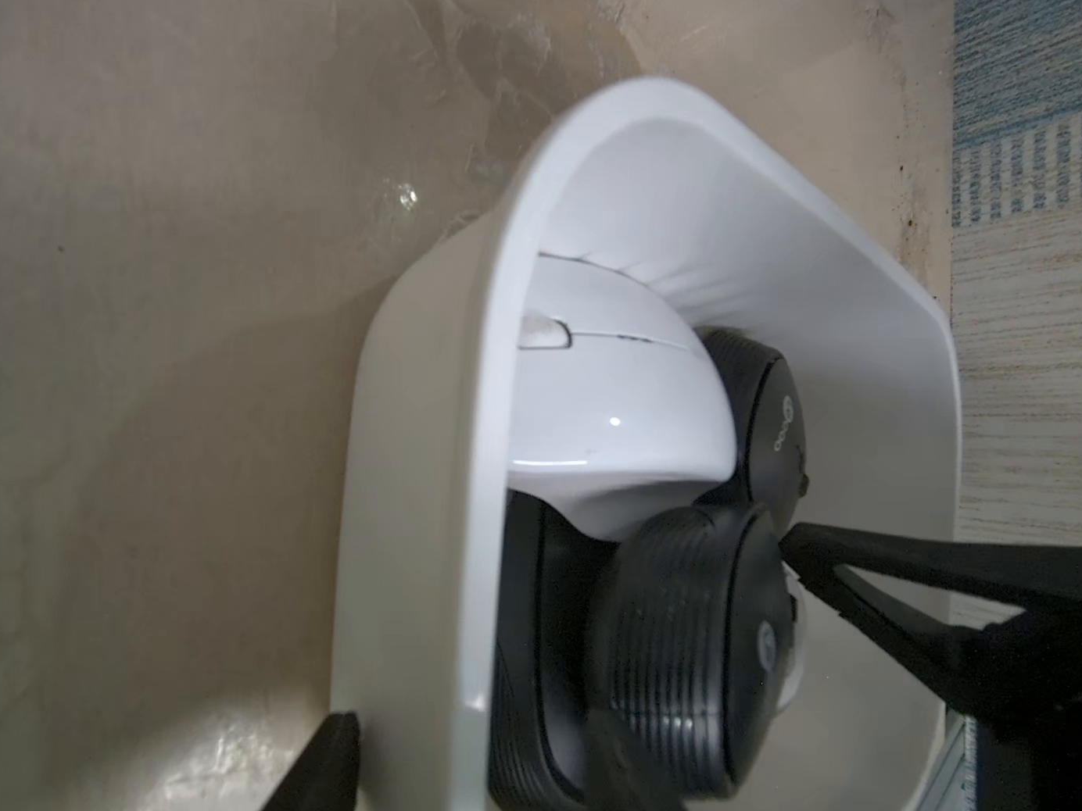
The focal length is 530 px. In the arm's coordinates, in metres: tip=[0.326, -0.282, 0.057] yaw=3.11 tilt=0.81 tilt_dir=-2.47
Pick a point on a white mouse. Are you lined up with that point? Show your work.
White mouse: pixel (620, 433)
Going straight down, the gripper lands at: (380, 671)
Gap right in the picture: about 0.040 m
Gap up in the picture: about 0.053 m
Picture right, in the arm's axes = (cos(yaw), sin(yaw)) = (cos(3.11), sin(3.11)) = (-1.000, 0.032)
Picture up, in the arm's axes = (-sin(yaw), cos(yaw)) = (-0.032, -1.000)
Move = gap right * picture right + gap up * picture up = 0.040 * (-1.000, 0.032) + 0.053 * (-0.032, -1.000) = (-0.042, -0.052) m
Goal = tip + move = (0.326, -0.282) + (-0.042, -0.052) = (0.284, -0.334) m
Distance to move = sqrt((-0.042)^2 + (-0.052)^2) = 0.067 m
Lined up (within 0.02 m)? 0.067 >= 0.02, so no
